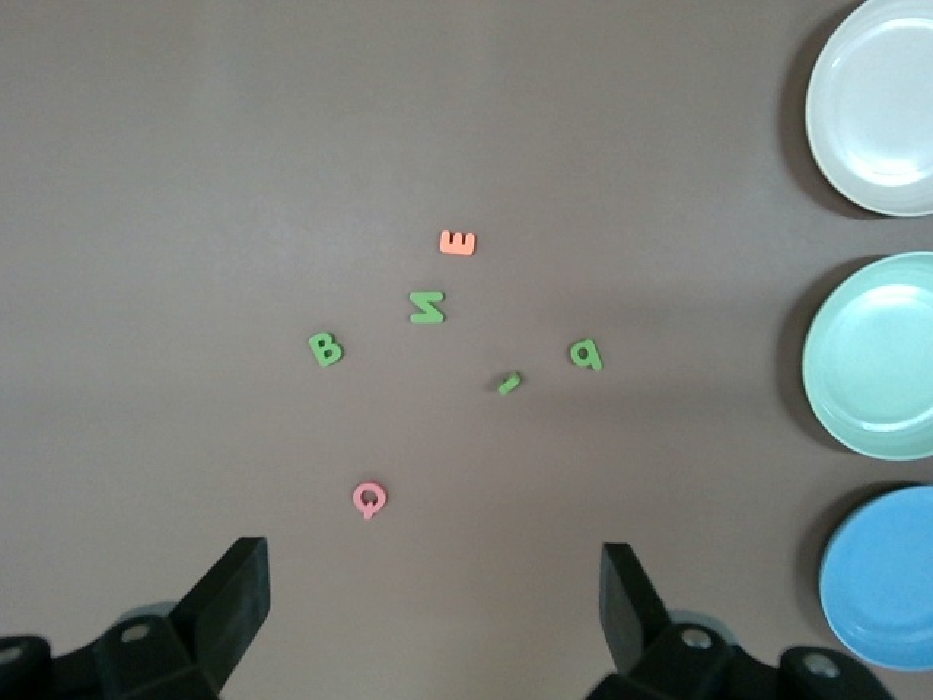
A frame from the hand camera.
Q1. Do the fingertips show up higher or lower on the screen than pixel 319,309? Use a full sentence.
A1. In the image, the fingertips appear lower than pixel 319,309.

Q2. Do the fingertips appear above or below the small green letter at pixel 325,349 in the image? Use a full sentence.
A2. The fingertips appear below the small green letter at pixel 325,349 in the image.

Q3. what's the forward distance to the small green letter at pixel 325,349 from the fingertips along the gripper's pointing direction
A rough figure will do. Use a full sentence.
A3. The along-axis distance from the fingertips to the small green letter at pixel 325,349 works out to 15 in.

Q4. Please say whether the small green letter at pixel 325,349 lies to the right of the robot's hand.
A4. No.

